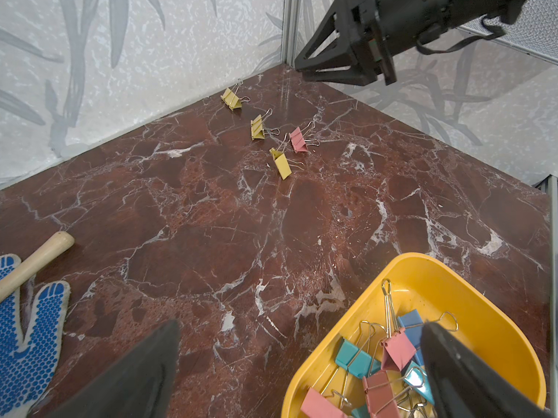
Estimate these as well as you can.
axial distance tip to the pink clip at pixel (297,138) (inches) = 16.7
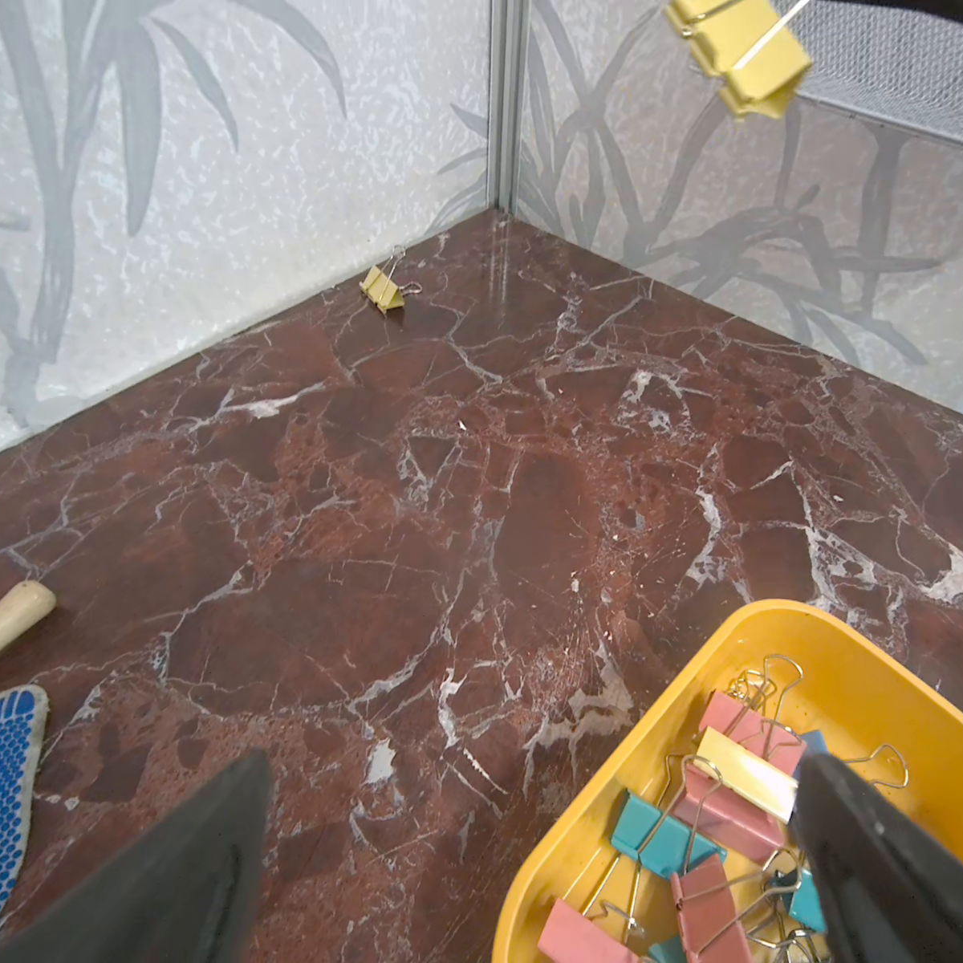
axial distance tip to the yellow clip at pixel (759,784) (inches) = 4.6
